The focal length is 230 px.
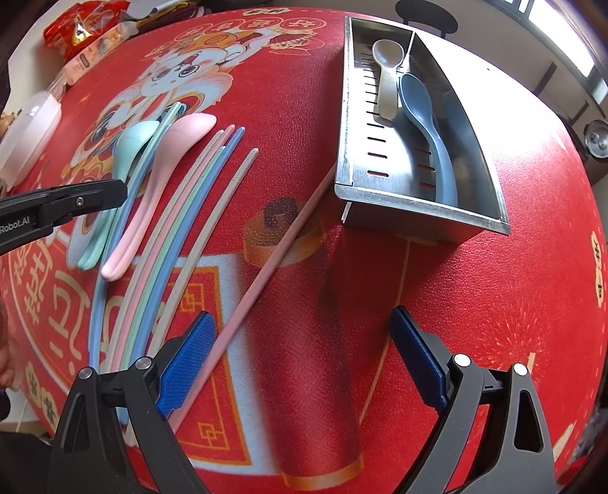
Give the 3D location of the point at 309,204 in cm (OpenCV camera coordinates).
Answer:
(0.6, -2.8, 13.3)

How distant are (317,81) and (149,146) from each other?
158 mm

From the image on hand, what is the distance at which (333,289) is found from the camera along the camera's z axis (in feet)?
0.395

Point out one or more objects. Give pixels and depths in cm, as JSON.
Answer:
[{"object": "grey spoon", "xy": [386, 72], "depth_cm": 15.4}, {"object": "blue spoon", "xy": [429, 129], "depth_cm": 13.2}]

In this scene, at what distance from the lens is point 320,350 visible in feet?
0.365

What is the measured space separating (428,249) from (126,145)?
0.781 feet

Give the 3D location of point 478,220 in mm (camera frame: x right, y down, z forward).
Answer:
(85, -15, 87)

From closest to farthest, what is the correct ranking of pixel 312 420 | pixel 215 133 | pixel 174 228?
1. pixel 312 420
2. pixel 174 228
3. pixel 215 133

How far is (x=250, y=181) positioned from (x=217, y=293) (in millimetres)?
71

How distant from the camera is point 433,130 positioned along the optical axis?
0.134 metres

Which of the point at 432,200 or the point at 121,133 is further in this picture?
the point at 121,133

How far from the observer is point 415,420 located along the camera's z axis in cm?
9.6

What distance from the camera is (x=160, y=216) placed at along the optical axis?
0.137m

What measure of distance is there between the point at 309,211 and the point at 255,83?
15.0 centimetres

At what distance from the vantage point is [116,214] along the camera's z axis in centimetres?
13.4

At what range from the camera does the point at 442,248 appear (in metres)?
0.125

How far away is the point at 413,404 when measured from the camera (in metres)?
0.099

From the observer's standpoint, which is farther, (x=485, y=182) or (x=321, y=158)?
(x=321, y=158)
